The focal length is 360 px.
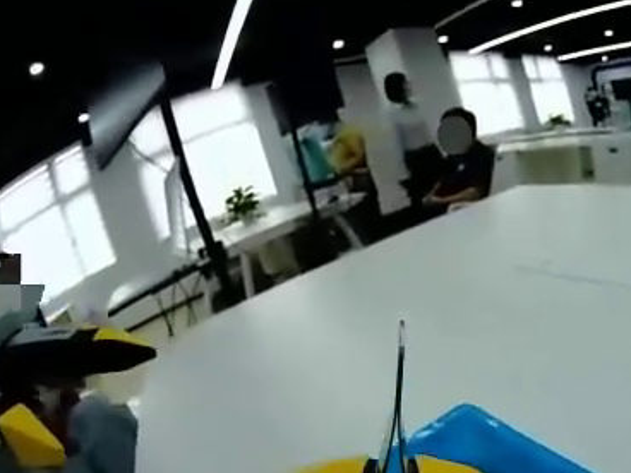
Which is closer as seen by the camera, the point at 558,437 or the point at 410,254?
the point at 558,437

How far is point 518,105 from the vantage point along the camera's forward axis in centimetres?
510.1

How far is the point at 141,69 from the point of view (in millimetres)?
715

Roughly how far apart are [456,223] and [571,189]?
0.376 m

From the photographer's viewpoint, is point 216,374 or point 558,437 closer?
point 558,437

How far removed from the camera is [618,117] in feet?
11.476

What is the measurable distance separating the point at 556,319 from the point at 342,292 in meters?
0.376

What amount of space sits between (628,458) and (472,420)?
0.114 metres

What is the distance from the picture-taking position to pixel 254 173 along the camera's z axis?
173.60 inches

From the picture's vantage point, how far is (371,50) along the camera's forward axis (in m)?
3.926

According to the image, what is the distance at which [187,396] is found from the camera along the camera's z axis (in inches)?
16.98

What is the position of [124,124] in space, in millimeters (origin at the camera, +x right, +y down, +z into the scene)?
(-509, -301, 825)

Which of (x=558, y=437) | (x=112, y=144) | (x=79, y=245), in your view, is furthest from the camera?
(x=79, y=245)

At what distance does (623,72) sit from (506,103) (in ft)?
7.557

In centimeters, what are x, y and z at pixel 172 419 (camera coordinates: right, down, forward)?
(-18.9, 21.6, 38.7)

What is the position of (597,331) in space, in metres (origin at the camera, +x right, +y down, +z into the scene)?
(0.265, 0.085, 0.259)

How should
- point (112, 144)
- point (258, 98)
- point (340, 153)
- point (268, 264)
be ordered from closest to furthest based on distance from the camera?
point (112, 144) → point (340, 153) → point (268, 264) → point (258, 98)

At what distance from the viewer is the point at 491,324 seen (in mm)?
354

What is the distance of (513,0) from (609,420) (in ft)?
15.448

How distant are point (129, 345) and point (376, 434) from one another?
20.1 cm

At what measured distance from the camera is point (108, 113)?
899 millimetres

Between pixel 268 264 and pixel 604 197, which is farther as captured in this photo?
pixel 268 264

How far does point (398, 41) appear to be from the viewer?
11.530 ft
